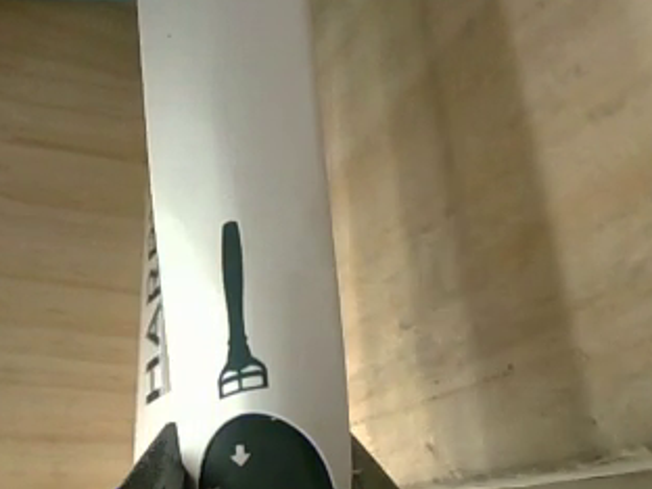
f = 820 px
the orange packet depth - No orange packet visible.
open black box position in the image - Can't see any open black box.
sensor-to-spot at pixel (26, 67) distance - 298 millimetres.
long white cardboard box (x, y) - (222, 151)
